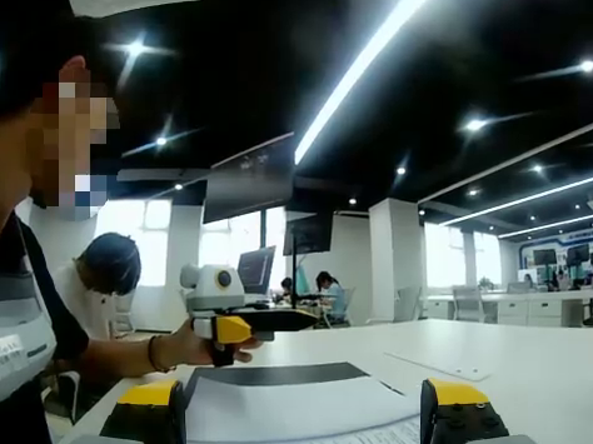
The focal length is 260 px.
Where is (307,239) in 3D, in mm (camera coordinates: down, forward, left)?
(153, 2315, -93)

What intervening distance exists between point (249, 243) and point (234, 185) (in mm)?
3749

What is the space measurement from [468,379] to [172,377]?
0.52 meters

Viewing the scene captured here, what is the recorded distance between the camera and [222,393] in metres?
0.32

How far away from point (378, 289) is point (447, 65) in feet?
12.63

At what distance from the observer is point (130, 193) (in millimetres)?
4438

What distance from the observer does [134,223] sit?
448.7cm

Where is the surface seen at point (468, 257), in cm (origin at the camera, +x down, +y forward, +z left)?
(68.4, 521.3, -401.1)

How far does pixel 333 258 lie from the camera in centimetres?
523.8

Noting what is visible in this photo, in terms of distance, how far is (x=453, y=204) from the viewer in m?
4.88

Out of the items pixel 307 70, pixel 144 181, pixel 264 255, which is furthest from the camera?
pixel 144 181

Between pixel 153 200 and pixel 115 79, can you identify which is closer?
pixel 115 79

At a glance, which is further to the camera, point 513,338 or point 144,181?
point 144,181

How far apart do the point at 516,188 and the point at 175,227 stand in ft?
21.72

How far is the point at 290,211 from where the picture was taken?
5.31 m

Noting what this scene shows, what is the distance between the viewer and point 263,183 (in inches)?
47.35

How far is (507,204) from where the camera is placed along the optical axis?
4169mm

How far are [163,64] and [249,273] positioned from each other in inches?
90.45

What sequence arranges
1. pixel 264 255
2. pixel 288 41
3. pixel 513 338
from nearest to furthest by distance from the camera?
pixel 513 338 < pixel 264 255 < pixel 288 41

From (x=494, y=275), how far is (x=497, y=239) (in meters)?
1.03

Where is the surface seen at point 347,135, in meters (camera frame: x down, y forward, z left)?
(-1.165, 3.364, -0.660)

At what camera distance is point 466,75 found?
201.3cm

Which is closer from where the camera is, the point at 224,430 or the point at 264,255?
the point at 224,430
